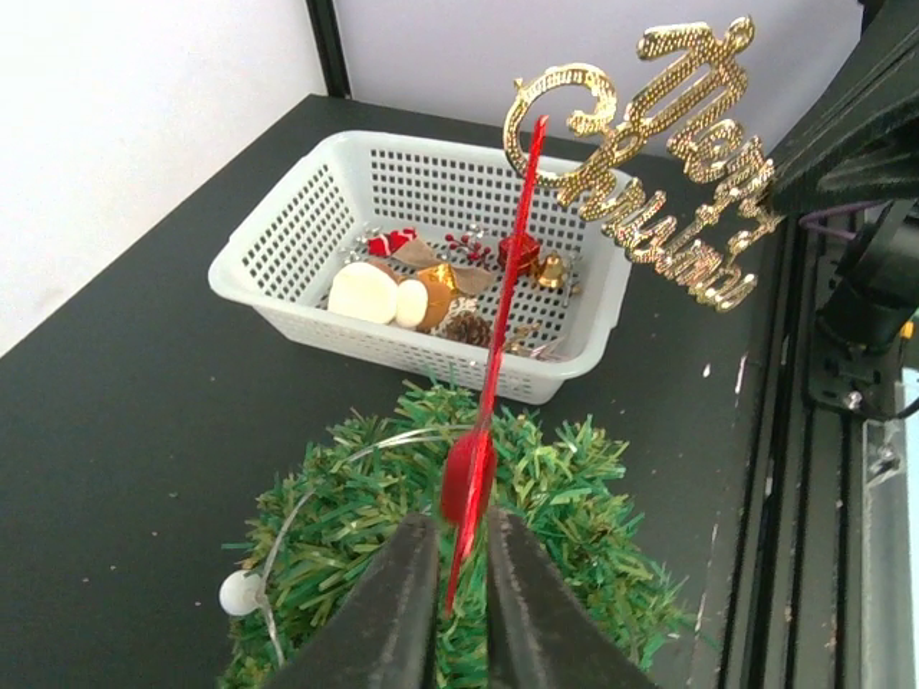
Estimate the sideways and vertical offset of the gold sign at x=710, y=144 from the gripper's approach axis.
3.0 inches to the right, then 2.1 inches up.

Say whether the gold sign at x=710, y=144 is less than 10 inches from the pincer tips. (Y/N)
Y.

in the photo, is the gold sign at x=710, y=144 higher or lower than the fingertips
Higher.

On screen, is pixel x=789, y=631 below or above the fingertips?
Below.

